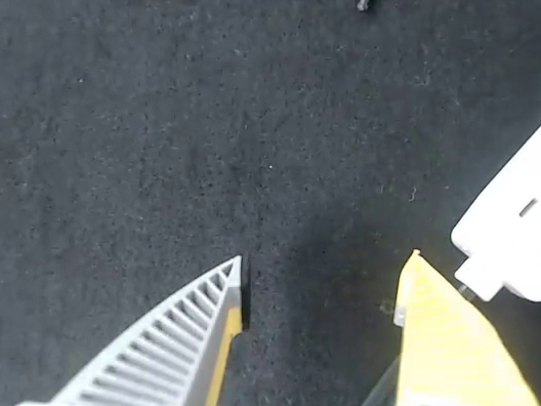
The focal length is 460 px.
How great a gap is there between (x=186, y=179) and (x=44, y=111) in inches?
2.30

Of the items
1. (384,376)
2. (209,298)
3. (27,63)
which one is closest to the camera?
(209,298)

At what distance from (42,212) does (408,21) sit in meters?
0.14

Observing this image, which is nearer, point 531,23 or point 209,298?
point 209,298

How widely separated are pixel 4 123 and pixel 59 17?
0.04m

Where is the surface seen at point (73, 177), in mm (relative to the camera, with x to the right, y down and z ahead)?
(-69, -9, 163)

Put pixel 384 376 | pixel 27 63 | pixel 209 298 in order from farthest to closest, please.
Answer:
pixel 27 63 > pixel 384 376 > pixel 209 298

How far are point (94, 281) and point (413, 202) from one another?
10.8 cm

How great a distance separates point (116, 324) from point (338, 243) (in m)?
0.08

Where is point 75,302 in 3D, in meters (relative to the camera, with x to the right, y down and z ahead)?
(-0.066, 0.034, 0.158)

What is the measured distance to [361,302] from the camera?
14.7cm

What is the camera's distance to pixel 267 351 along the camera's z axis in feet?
0.49

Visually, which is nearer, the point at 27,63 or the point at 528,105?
the point at 528,105

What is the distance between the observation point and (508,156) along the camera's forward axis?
0.477 ft

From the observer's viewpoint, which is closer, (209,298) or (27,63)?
(209,298)

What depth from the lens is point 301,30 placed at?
15.7 cm

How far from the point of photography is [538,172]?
0.13 metres

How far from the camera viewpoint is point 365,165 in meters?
0.15

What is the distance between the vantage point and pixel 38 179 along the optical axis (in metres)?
0.16

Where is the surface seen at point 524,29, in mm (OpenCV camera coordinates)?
(81, -55, 148)

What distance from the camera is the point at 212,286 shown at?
0.11 meters

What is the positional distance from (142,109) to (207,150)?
0.03 metres

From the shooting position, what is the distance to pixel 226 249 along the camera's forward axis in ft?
0.50
